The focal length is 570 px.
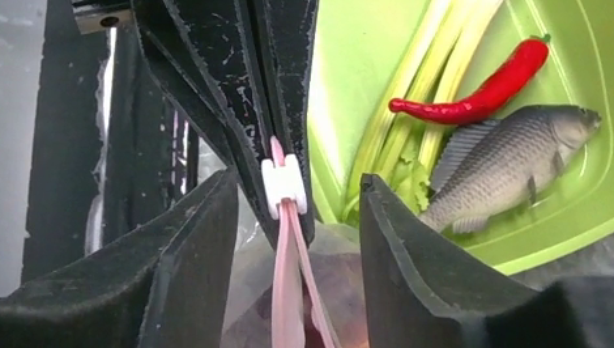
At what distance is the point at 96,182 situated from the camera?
0.434 meters

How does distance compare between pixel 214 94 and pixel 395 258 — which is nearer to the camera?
pixel 395 258

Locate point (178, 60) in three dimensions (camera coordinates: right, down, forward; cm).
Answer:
(-3.8, -3.3, 16.5)

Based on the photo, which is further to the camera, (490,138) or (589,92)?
(589,92)

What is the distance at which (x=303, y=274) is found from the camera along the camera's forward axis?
15.8cm

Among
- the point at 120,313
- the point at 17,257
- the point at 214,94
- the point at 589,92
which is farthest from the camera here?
the point at 589,92

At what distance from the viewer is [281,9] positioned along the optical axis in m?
0.139

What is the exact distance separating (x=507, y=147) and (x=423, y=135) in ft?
0.206

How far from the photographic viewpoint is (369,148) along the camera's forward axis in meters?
0.437

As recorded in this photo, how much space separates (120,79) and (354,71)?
19.0 cm

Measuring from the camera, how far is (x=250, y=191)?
0.560 feet

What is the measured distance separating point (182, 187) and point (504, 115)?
0.879 ft

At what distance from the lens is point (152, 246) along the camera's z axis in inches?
3.75

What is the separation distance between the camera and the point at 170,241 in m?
0.097

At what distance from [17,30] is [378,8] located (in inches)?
11.75

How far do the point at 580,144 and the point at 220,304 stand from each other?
38.8cm

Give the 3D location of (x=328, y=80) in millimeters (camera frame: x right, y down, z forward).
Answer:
(18, -77, 463)

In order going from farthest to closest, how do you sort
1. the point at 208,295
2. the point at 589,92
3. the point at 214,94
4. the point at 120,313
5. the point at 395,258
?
1. the point at 589,92
2. the point at 214,94
3. the point at 208,295
4. the point at 395,258
5. the point at 120,313

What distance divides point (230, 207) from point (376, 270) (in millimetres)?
44

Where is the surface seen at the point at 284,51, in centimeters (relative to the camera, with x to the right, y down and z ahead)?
(-0.6, -3.2, 14.4)

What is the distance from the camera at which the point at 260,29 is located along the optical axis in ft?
0.460

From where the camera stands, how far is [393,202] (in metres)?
0.121

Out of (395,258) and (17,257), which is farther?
(17,257)
